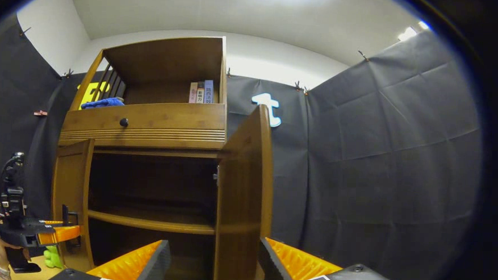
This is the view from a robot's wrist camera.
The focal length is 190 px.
Q: How far are the dark knob at 123,121 and the shelf at 151,222 from each other? I need it in meters.
A: 0.329
Q: How far away does the dark knob at 123,121 sit from the point where this was shot? I need it in meters.
A: 0.409
Q: Is the shelf at 151,222 at less than 0.9 meters from the camera? Write 1 for yes and 0 for no.
A: 1
